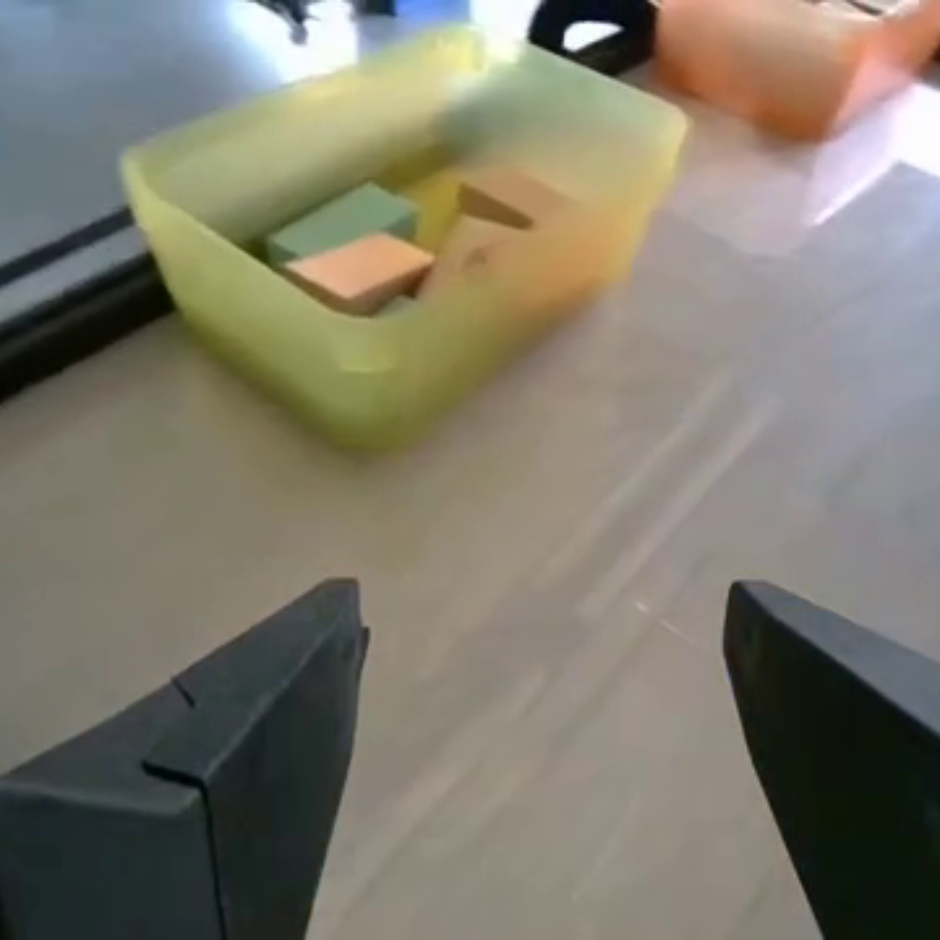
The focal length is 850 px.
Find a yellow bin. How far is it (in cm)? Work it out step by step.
Location: (257, 194)
Opposite edges: (188, 323), (687, 130)
Size in pixels = √((687 - 188)² + (323 - 130)²) = 535 px
True size ≈ 20.3 cm
Distance = focal length · true size / size in pixels = 850 · 20.3 / 535 = 32.3 cm
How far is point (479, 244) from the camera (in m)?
0.343
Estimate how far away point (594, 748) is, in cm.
23.2
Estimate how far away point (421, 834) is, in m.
0.214
